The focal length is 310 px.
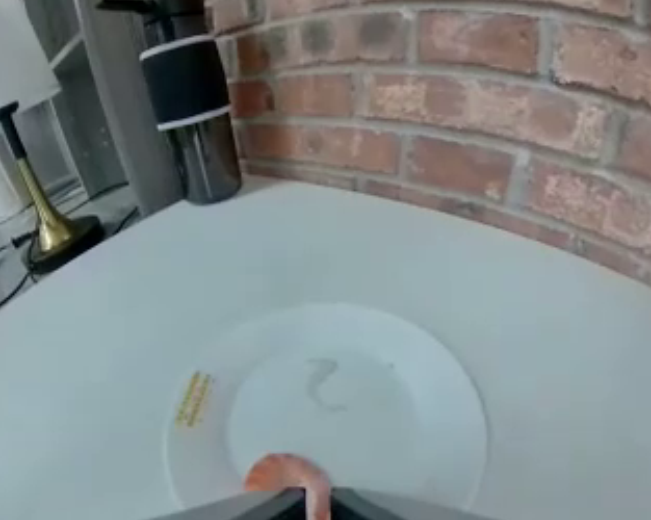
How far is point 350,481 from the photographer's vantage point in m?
0.108

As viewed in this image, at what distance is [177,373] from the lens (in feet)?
0.541

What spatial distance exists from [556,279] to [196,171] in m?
0.391

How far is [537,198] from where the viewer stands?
10.50 inches

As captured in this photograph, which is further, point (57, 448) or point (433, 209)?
point (433, 209)

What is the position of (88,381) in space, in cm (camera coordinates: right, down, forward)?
(-15.3, 7.1, 16.1)

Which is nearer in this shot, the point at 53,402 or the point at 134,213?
the point at 53,402

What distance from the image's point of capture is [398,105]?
311 millimetres

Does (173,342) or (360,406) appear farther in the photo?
(173,342)

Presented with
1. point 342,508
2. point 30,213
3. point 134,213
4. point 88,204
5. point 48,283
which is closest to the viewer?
point 342,508

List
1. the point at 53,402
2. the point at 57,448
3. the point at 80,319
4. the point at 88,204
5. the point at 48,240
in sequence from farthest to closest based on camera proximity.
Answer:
the point at 88,204, the point at 48,240, the point at 80,319, the point at 53,402, the point at 57,448

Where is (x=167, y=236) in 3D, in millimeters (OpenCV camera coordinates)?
(-172, -31, 328)

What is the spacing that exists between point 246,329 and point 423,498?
12.7 cm

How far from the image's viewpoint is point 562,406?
13.5 cm

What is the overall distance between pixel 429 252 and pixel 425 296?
61 millimetres

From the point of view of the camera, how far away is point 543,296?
21.4 cm

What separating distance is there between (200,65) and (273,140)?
0.138 m

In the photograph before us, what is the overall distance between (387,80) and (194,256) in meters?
0.253

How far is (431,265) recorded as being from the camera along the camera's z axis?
250mm

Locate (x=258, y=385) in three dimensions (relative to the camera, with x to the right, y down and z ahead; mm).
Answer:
(-35, 64, 150)

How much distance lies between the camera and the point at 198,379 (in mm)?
149

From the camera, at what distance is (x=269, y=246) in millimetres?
287
